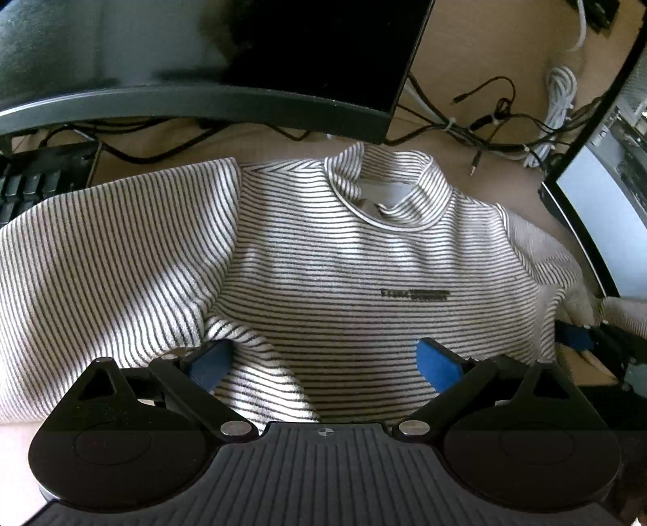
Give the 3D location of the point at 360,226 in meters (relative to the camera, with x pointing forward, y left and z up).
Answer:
(0.217, -0.026, 0.029)

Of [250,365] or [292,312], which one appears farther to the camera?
[292,312]

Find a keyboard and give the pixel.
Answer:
(37, 186)

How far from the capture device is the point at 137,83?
106 millimetres

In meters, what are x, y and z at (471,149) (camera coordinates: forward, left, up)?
(0.355, -0.200, 0.159)

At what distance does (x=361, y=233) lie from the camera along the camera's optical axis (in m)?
0.21

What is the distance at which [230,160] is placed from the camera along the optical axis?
0.669 ft

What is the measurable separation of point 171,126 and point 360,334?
0.26 metres

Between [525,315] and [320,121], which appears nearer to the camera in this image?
[320,121]

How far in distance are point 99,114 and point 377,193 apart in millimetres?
210

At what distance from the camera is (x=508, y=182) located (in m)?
0.36

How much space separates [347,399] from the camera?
0.15 meters

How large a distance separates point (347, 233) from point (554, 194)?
14.44 inches

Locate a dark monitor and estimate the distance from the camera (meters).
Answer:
(243, 61), 0.109 meters

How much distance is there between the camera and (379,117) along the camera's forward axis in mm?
136

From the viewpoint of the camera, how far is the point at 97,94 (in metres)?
0.10

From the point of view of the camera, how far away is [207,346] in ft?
0.38

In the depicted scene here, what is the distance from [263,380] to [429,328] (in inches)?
4.49

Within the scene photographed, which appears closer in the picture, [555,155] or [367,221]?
[367,221]
